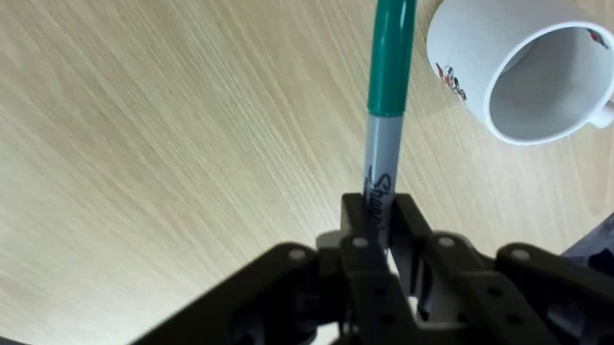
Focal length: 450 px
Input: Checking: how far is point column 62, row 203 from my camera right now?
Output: 42.4 centimetres
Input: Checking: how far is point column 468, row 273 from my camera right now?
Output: 10.7 centimetres
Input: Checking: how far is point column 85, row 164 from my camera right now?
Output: 39.9 centimetres
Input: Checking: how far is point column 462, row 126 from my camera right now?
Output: 42.8 centimetres
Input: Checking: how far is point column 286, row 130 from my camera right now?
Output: 40.2 centimetres
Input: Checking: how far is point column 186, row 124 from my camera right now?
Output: 38.6 centimetres
